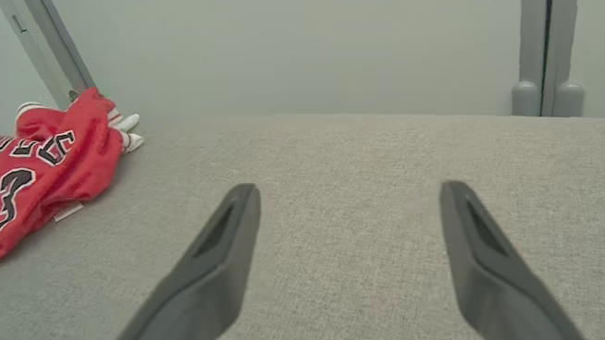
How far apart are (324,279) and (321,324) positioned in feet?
0.107

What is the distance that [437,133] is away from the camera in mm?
415

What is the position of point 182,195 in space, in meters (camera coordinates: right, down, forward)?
(-0.105, 0.022, 0.411)

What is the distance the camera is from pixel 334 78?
855 millimetres

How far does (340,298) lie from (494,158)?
17.8 cm

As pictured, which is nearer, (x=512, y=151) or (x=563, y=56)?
(x=512, y=151)

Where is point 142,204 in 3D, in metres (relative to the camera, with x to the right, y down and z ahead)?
(-0.142, 0.031, 0.417)

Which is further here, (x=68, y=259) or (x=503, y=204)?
(x=68, y=259)

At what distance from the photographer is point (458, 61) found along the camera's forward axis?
0.734 metres

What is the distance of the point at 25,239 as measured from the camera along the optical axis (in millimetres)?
419

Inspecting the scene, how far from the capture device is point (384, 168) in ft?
1.235

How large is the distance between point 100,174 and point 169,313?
40.4cm

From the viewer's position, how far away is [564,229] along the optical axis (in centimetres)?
27.7

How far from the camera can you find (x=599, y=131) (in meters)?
0.365

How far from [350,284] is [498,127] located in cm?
22.0

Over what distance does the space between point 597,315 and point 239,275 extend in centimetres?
22.2

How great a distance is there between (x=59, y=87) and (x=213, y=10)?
41.6cm

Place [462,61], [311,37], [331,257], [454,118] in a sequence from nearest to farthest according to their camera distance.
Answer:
[331,257]
[454,118]
[462,61]
[311,37]

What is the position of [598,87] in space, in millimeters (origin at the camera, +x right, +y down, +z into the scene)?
(454, -127, 663)

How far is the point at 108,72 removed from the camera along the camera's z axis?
1.094 metres

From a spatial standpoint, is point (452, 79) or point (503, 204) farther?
point (452, 79)

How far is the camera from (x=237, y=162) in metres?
0.443

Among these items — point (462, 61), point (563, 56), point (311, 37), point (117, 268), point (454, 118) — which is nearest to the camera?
point (117, 268)
